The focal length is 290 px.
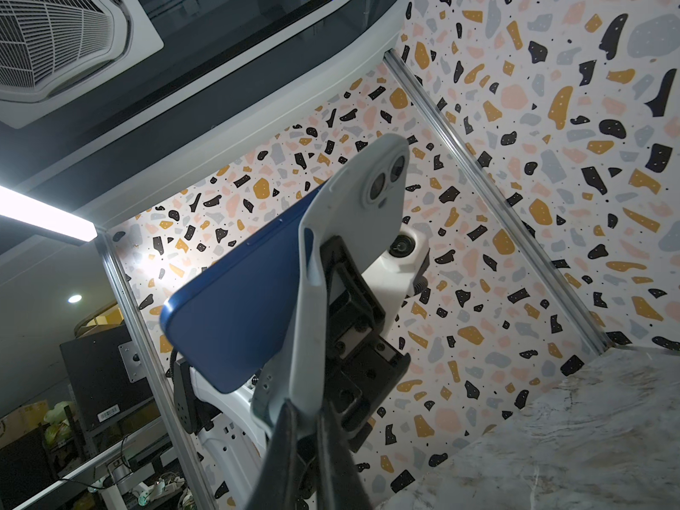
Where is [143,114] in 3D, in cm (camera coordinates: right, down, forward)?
(-124.8, -83.1, 166.8)

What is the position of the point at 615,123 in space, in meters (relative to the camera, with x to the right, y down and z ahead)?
(0.458, -0.207, 0.540)

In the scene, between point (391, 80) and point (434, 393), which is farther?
point (391, 80)

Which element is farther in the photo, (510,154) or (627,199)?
(510,154)

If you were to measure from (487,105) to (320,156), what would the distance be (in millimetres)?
441

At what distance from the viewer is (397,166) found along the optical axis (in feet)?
0.519

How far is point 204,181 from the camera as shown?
33.64 inches

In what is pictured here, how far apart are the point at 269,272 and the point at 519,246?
86.9 cm

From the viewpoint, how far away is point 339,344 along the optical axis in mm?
169

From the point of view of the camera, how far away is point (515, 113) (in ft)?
2.231

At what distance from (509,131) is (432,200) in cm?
22.8

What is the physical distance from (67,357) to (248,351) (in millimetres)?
895

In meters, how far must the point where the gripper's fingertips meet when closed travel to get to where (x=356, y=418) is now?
0.082

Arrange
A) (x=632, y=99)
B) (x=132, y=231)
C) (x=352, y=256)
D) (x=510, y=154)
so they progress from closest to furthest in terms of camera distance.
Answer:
(x=352, y=256)
(x=632, y=99)
(x=510, y=154)
(x=132, y=231)

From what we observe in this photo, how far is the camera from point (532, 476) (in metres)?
0.519

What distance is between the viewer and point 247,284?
0.113m

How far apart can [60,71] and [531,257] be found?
6.999ft

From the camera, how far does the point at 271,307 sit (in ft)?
0.421

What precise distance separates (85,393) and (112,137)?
5.357 feet

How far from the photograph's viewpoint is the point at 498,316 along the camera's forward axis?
31.67 inches

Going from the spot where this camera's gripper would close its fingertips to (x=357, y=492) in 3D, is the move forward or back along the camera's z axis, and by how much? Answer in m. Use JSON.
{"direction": "back", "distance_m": 0.033}

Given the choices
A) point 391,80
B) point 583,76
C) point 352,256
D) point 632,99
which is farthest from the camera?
point 391,80

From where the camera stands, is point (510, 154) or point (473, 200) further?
point (473, 200)

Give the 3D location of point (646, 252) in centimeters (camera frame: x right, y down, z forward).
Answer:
(56.1, -0.4, 60.1)

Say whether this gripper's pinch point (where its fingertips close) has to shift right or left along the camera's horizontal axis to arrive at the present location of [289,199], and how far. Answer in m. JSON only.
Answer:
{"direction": "left", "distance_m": 0.146}

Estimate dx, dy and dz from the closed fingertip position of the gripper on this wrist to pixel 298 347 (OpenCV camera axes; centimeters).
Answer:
(-0.4, -2.1, 0.3)

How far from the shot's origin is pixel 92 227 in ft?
2.236
